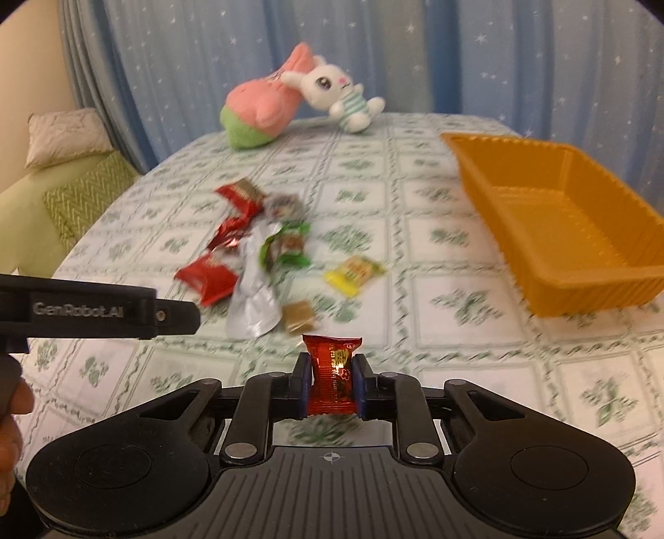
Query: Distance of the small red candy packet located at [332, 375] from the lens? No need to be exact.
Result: 0.13 meters
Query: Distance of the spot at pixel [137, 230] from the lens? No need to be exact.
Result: 0.37 meters
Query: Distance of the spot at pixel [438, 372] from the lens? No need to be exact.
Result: 0.18 meters
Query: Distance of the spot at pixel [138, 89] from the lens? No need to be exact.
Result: 0.93 meters
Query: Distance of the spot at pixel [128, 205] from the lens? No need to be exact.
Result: 0.44 meters
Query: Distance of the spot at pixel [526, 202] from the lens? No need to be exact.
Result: 0.31 meters
